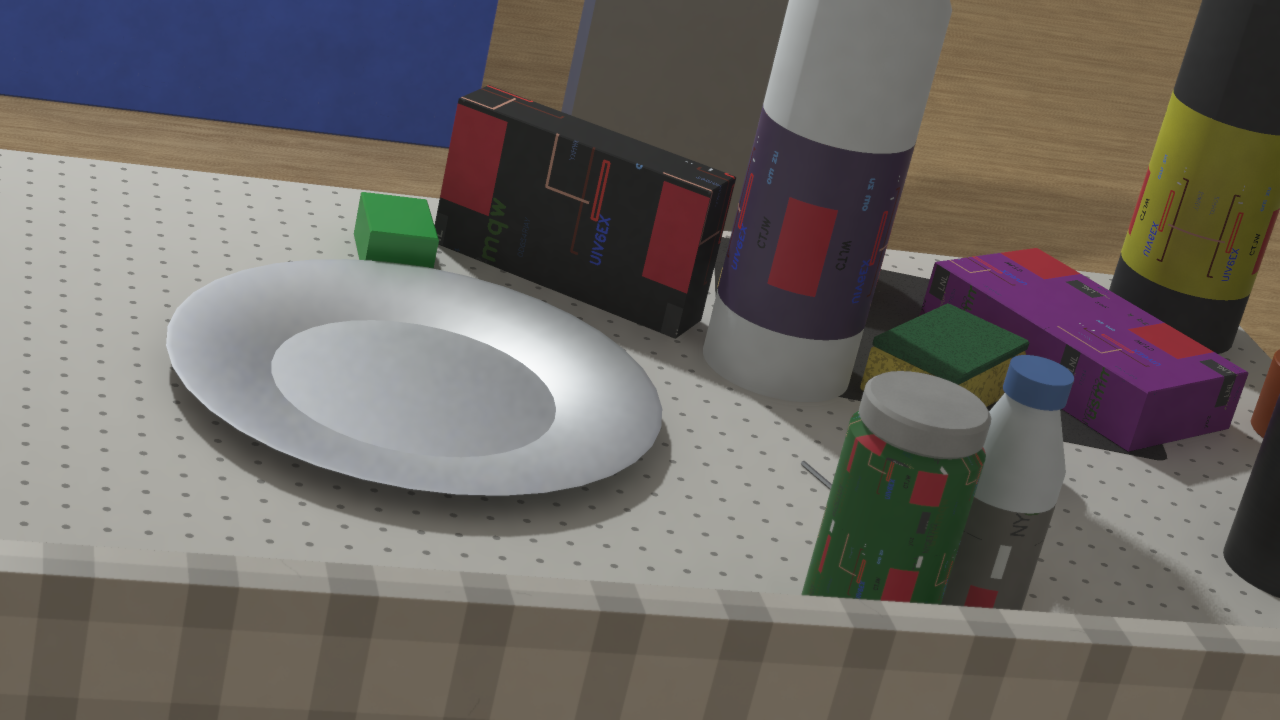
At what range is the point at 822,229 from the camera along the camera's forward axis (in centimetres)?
135.0

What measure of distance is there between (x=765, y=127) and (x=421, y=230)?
218mm

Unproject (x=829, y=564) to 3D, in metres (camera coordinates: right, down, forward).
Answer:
(0.085, 0.092, 1.093)

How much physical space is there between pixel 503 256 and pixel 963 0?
362.1 centimetres

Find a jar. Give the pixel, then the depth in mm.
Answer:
(900, 491), 1062 mm

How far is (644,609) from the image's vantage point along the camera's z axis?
0.870 metres

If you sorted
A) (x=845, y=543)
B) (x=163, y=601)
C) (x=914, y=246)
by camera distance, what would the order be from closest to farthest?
(x=163, y=601), (x=845, y=543), (x=914, y=246)

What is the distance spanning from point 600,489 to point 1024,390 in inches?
9.74

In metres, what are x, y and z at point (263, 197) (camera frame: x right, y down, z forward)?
(-0.231, -0.100, 1.500)

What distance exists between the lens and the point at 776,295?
1.371 meters

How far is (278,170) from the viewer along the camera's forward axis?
11.140ft

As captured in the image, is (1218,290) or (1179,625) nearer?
(1179,625)

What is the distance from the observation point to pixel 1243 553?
131.5 cm

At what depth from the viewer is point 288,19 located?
346.1cm

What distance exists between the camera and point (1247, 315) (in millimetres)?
3686

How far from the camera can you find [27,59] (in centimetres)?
340.8

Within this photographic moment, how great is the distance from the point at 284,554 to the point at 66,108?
95.73 inches

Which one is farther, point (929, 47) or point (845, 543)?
point (929, 47)
